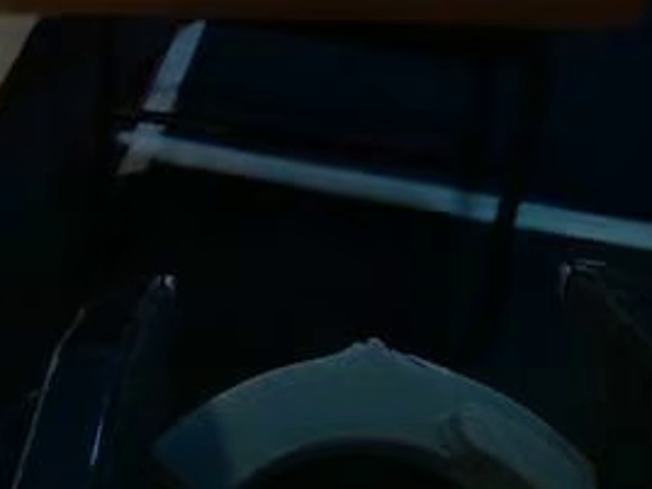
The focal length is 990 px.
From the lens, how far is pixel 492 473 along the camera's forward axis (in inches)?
3.56

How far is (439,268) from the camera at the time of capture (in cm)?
101.1

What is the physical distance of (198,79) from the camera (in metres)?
1.152

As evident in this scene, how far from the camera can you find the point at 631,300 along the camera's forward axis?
0.285 ft

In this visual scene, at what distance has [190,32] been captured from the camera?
3.923ft

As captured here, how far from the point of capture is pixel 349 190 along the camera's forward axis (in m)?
1.069

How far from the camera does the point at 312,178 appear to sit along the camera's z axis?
107.4cm

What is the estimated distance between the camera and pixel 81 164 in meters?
1.061

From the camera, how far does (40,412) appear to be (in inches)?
3.05

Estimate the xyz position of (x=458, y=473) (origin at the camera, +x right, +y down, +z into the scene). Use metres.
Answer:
(0.012, 0.021, 0.092)
